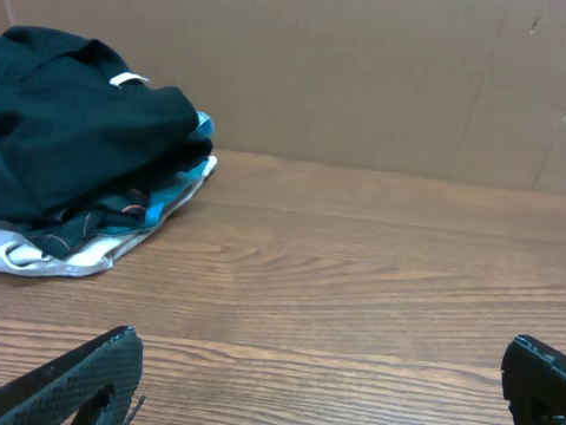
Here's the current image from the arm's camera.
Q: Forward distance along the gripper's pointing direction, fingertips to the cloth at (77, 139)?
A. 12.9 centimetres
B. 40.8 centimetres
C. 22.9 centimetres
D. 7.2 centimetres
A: C.
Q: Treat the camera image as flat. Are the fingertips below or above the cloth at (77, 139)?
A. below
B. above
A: A.
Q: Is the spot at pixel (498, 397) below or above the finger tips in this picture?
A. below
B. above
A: A.
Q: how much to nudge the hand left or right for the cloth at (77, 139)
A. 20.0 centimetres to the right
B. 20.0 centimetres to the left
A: B.
